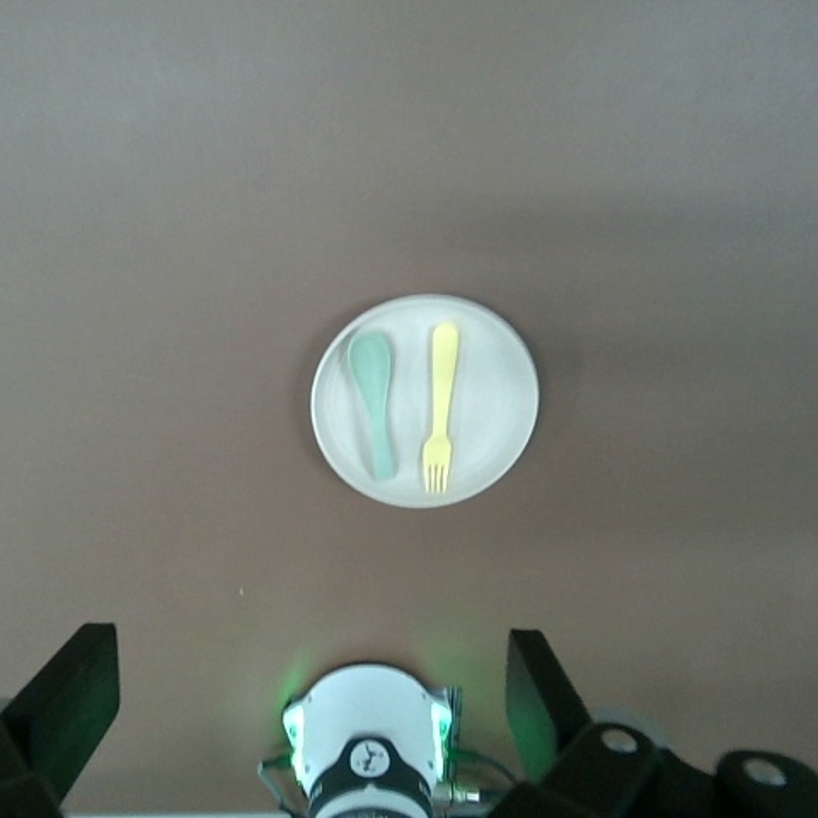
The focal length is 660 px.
### What's the sideways direction that gets the gripper clear of the grey-green spoon at pixel [368, 353]?
left

### Say right or left: where is the fork at pixel [443, 339] relative to the gripper jaws in the photo?
right

